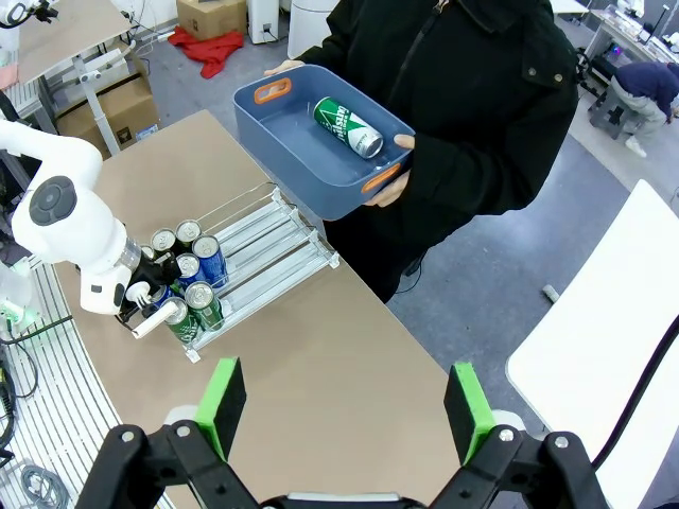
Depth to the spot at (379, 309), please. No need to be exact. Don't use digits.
Eighty-one centimetres
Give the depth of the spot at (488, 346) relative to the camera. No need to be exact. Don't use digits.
One hundred seventy-five centimetres
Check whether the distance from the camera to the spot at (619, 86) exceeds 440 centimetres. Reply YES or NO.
NO
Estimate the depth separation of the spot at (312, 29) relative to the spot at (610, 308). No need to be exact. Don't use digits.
One hundred thirty-six centimetres
